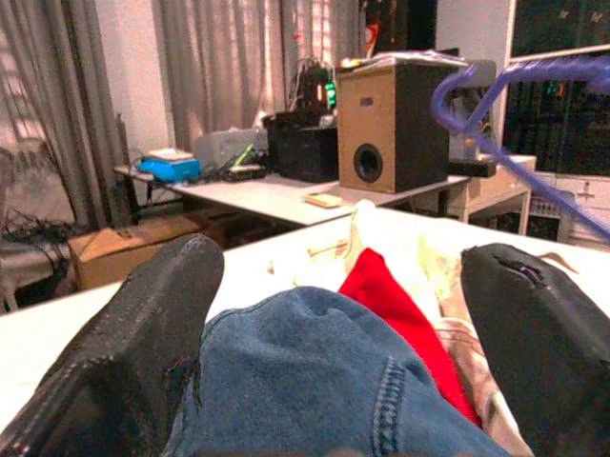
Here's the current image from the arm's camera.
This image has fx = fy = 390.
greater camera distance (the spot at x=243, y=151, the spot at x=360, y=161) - The spot at x=243, y=151.
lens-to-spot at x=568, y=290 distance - 7.0 centimeters.
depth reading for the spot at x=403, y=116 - 96.0 centimeters.
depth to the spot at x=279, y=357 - 20.1 centimeters.
